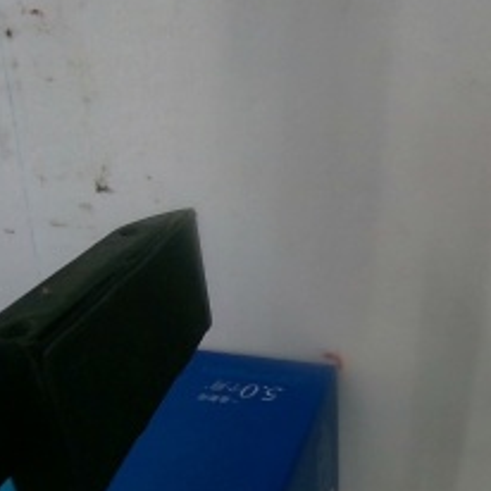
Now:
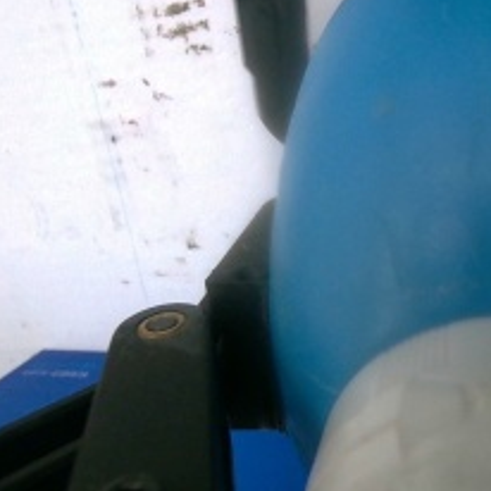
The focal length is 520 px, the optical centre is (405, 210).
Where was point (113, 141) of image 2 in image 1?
[8, 36]
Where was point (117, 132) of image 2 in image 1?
[15, 24]
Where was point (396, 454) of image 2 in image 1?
out of view
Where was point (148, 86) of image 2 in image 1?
out of view
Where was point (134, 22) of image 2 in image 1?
out of view
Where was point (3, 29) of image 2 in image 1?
out of view
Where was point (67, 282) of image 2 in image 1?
out of view
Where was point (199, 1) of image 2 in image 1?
out of view
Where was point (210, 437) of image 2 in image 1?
on the gripper
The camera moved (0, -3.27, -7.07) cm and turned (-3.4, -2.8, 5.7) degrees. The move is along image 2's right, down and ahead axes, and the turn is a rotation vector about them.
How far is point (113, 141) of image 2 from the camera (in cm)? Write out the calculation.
Same point in image 1: (8, 36)
Lens distortion: too large to triangulate
Estimated depth ~ 30.0 cm
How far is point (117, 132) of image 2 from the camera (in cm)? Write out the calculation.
Same point in image 1: (15, 24)
Lens distortion: too large to triangulate
Estimated depth ~ 29.7 cm
